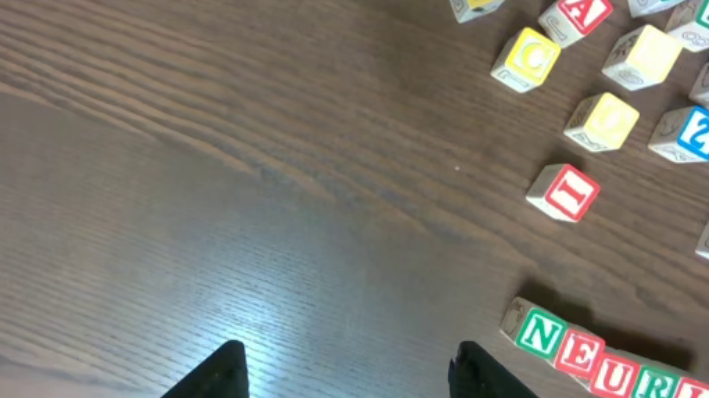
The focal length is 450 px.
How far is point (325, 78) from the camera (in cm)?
32.9
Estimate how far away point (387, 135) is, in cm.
33.2
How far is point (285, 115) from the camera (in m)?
0.33
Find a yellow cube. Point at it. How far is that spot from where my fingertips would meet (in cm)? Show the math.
Where the fingertips would meet: pixel (341, 367), depth ≈ 9.5 cm
Yellow cube: pixel (602, 119), depth ≈ 30.6 cm
Ahead = object depth - fingertip depth = 30.6 - 9.5 = 21.1 cm
Right of the fingertips ≈ 17.6 cm
Down from the fingertips ≈ -9.4 cm
Total distance = √(ahead² + right² + down²) = √(21.1² + 17.6² + (-9.4)²) = 29.0 cm
